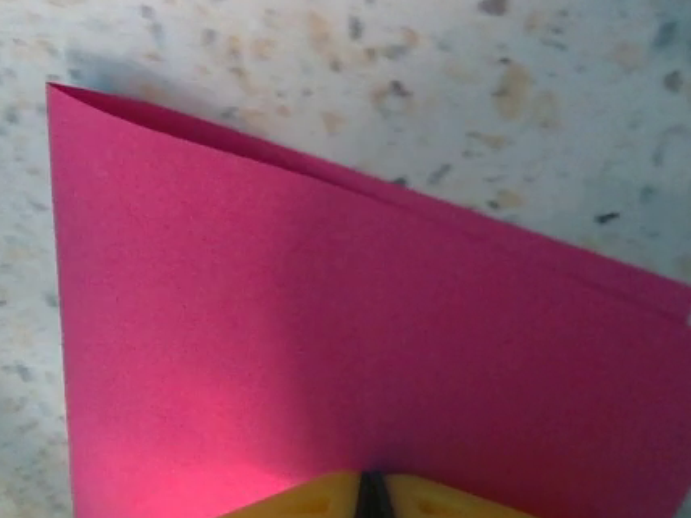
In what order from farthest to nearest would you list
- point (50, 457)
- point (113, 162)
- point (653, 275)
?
point (50, 457) > point (113, 162) > point (653, 275)

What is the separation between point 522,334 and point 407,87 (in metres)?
0.031

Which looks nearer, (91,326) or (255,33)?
(255,33)

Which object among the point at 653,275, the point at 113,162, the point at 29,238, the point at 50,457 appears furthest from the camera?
the point at 50,457

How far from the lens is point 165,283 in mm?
100

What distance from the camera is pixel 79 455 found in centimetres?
13.3

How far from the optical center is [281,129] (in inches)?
3.20

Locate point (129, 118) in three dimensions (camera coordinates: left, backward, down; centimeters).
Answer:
(3.1, -9.3, -2.0)

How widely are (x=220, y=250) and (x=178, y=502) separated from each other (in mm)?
55

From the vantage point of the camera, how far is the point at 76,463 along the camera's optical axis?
0.136m

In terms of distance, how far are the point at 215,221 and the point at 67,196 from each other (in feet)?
0.111

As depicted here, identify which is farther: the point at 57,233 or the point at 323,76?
the point at 57,233

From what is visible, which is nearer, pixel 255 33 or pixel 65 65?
pixel 255 33

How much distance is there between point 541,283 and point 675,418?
0.020m

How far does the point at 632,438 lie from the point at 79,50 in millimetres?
93

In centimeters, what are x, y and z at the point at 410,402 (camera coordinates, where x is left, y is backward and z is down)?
(-0.9, -8.2, 1.9)

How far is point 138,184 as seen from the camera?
9.6cm

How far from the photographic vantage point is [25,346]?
13.5 centimetres

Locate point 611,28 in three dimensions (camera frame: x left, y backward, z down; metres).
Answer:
(-0.025, -0.058, -0.021)

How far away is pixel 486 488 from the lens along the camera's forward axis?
80 millimetres

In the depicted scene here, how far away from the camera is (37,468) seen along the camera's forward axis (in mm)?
151

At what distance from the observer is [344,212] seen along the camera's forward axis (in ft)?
0.257
